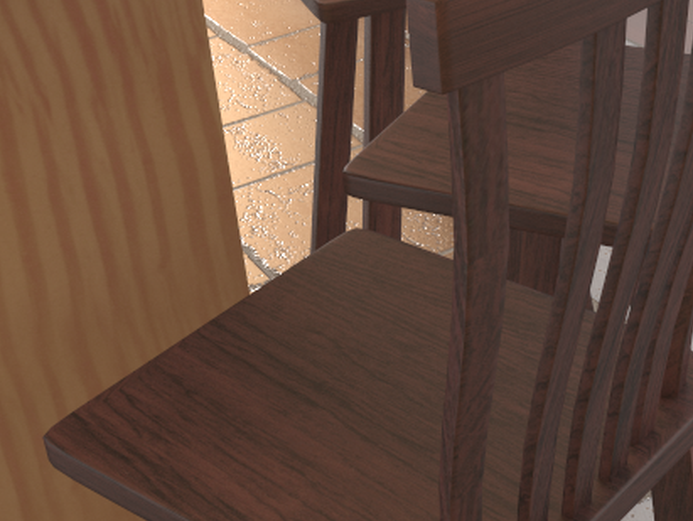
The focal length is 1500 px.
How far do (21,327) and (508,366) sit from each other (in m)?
0.71

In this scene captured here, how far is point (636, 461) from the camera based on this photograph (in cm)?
111

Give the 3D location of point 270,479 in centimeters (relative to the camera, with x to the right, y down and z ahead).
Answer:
(-6, 17, 114)

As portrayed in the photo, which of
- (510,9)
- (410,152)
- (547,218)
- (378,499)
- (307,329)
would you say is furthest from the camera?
(410,152)

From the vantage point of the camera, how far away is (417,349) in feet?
4.14

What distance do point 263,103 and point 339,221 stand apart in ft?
4.23

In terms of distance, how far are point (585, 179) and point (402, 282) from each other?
539 millimetres

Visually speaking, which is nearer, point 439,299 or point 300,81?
point 439,299

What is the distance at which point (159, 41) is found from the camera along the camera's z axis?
1.66 metres

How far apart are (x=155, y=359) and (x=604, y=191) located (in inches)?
21.8

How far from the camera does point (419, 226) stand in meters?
3.12

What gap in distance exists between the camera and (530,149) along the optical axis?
1547mm

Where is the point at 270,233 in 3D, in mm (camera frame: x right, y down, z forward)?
(-158, -57, 3156)

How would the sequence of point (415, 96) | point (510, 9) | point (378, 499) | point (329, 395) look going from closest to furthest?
point (510, 9)
point (378, 499)
point (329, 395)
point (415, 96)

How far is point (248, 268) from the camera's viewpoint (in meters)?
3.04

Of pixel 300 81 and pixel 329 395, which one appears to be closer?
pixel 329 395

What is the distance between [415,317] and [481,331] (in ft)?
1.56

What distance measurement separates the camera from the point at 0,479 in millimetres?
1805

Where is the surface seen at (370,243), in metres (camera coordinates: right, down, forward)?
(0.02, -0.02, 1.42)

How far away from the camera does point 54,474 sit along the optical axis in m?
1.84

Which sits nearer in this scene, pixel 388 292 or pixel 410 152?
pixel 388 292

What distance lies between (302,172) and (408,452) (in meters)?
2.26

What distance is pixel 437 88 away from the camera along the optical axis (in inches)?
28.3
